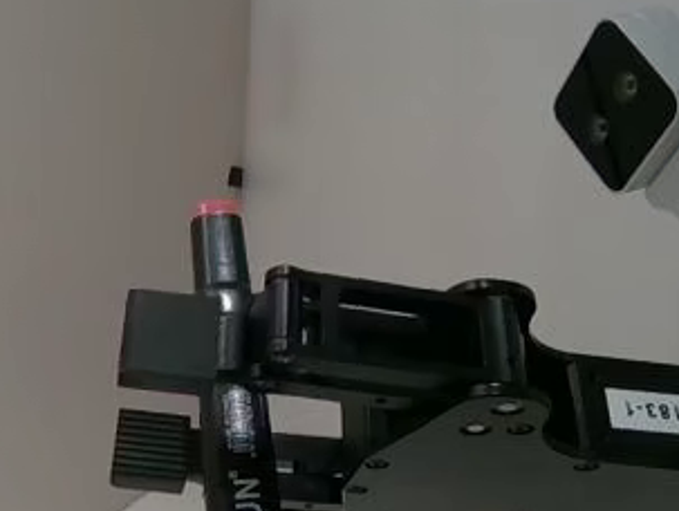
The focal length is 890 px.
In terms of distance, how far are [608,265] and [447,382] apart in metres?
0.622

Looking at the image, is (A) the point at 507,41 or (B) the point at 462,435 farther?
(A) the point at 507,41

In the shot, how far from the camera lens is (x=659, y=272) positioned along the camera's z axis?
29.43 inches

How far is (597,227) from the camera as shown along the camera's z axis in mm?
756

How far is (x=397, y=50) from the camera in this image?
779 millimetres

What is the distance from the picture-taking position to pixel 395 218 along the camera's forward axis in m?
0.795

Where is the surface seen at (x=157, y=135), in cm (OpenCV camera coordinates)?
(-14.2, -9.3, 68.0)

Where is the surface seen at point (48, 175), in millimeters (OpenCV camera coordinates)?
(-186, -51, 550)

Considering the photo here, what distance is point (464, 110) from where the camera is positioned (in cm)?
77.1

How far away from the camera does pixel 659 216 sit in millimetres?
743

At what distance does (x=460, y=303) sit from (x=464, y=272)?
61.8cm

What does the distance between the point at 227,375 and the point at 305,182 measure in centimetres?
65.3

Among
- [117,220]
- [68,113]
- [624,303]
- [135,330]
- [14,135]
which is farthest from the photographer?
[624,303]

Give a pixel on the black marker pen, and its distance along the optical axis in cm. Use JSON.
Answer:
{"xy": [238, 505], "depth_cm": 15.7}

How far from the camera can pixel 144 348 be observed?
6.40 inches

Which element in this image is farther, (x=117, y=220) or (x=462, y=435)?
(x=117, y=220)

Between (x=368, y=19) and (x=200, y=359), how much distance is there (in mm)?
657

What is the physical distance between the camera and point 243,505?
15.7 centimetres
